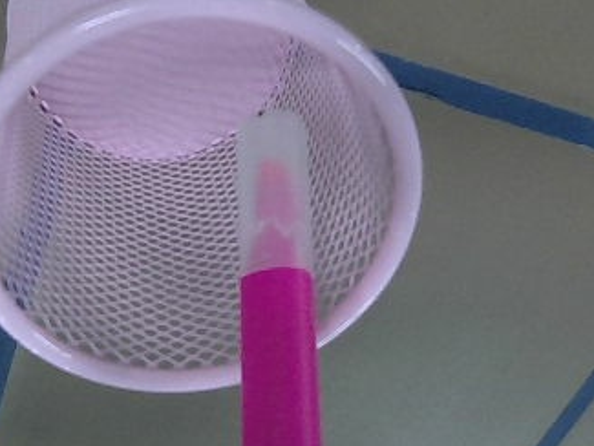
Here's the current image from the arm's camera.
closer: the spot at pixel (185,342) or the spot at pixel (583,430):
the spot at pixel (185,342)
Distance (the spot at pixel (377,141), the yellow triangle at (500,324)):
yellow triangle not visible
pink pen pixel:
(282,342)
